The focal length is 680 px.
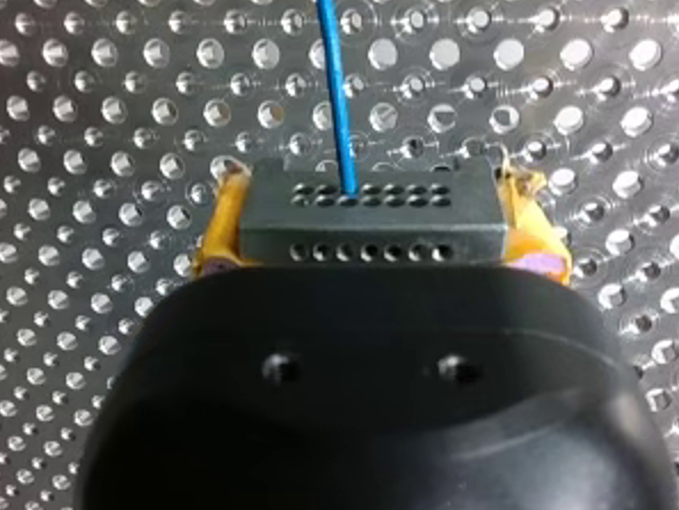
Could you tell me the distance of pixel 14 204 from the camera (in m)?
0.280

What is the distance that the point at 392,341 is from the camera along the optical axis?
2.97 inches

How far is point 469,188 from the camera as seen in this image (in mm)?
117

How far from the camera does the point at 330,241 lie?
111mm

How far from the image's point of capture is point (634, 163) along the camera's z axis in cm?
22.0

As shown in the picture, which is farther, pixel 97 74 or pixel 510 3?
pixel 97 74

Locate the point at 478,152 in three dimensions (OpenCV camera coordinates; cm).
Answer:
(4.7, -3.5, 23.2)

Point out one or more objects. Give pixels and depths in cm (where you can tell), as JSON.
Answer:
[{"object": "black connector", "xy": [369, 232], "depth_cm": 10.9}, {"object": "blue cable", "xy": [330, 72]}]

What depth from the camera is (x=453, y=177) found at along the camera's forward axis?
12.1cm

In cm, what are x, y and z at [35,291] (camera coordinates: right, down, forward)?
(-13.0, 1.6, 29.5)

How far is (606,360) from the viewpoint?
0.255ft

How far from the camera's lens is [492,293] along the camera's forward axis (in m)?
0.083

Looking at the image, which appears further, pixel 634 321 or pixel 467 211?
pixel 634 321

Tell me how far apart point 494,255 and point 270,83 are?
148mm

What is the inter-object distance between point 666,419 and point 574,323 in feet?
0.658

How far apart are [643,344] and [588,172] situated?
67 mm

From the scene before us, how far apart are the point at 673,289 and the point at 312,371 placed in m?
0.198

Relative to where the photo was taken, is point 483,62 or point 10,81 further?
point 10,81
